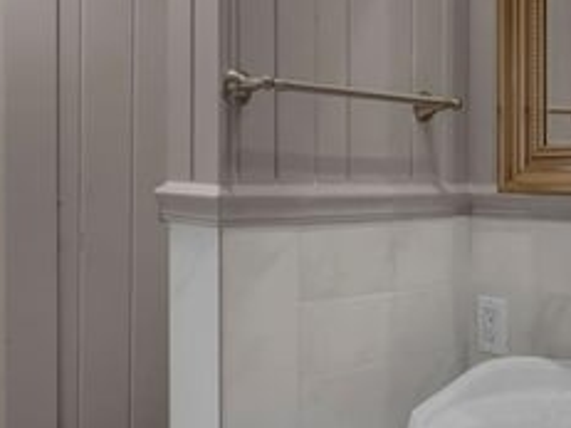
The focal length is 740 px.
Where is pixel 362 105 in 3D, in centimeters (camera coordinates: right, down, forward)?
(12, -18, 123)

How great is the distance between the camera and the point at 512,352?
1345 mm

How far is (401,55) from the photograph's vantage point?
50.4 inches

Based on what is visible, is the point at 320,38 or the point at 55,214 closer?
the point at 320,38

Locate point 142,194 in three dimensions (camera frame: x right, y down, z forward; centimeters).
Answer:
(-43, -6, 219)

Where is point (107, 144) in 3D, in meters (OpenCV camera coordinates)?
(-0.52, -0.20, 2.11)

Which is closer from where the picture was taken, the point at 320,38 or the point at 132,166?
the point at 320,38

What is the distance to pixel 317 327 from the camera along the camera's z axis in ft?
3.78

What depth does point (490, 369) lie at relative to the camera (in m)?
1.22

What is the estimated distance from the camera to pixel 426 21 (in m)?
1.32

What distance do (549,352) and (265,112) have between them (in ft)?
2.12

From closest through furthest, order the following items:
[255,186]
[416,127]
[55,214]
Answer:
[255,186]
[416,127]
[55,214]

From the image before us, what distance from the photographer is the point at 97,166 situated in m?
2.10

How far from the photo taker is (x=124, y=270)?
2.16m

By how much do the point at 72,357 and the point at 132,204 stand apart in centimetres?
47

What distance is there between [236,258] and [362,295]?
0.27 m

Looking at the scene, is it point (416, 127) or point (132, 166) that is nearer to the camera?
point (416, 127)

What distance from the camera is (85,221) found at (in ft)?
6.82

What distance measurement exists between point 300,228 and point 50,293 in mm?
1118

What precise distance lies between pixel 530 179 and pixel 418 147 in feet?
0.63

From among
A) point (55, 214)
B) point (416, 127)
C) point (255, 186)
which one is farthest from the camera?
point (55, 214)

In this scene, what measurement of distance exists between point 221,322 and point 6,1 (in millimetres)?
1292

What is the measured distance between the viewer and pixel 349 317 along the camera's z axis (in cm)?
120
